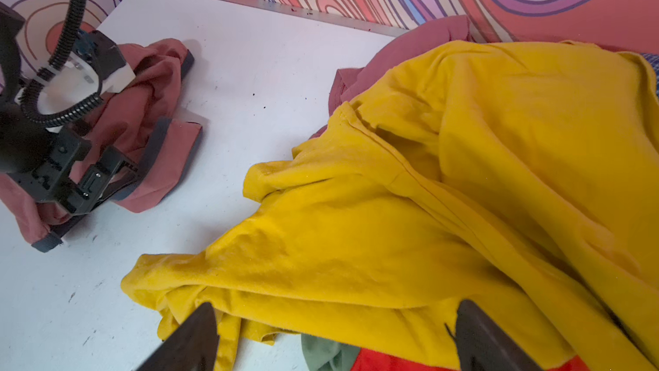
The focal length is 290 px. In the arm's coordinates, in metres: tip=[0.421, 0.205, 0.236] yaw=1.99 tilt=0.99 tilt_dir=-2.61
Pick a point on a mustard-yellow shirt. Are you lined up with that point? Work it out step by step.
Mustard-yellow shirt: pixel (474, 183)
Spot straight below the gripper: (357, 321)
Offset right in the image ≈ 0.084 m
Offset up in the image ≈ 0.074 m
Image right, in the arm's axes = (cos(yaw), sin(yaw)) = (cos(1.99), sin(1.99)) = (-0.407, 0.913)
Image up, in the arm's axes = (-sin(yaw), cos(yaw)) = (-0.913, -0.407)
Move = offset right * image right + offset up * image up = 0.084 * (-0.407, 0.913) + 0.074 * (-0.913, -0.407) = (-0.102, 0.047) m
Target = tip + move = (0.421, 0.205) + (-0.102, 0.047) = (0.319, 0.252) m
Length of the move = sqrt((-0.102)^2 + 0.047^2) = 0.112 m
Lined up (within 0.02 m)? 0.112 >= 0.02, so no
